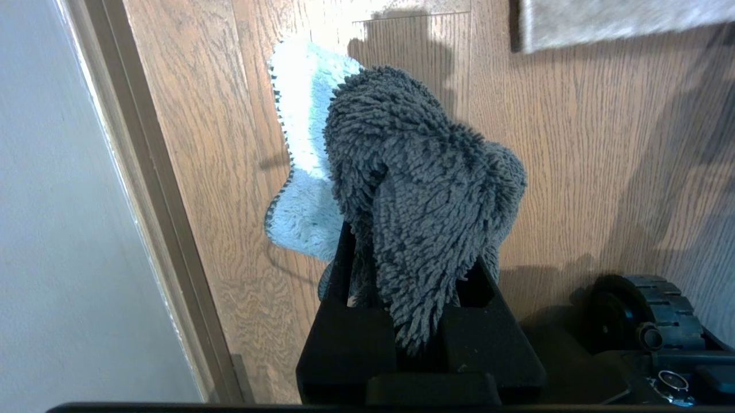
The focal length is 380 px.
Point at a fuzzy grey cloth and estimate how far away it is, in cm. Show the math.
Position in the image: (560, 22)
Edge pixels: (520, 26), (695, 26)
Size in the image = 695 - 520 = 175 px
True size ~ 19.2 cm
Depth = focal length * true size / size in the image = 380 * 19.2 / 175 = 41.7 cm
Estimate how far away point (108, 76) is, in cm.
41.2
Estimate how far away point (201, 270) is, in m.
0.585
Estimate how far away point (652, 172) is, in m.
0.495
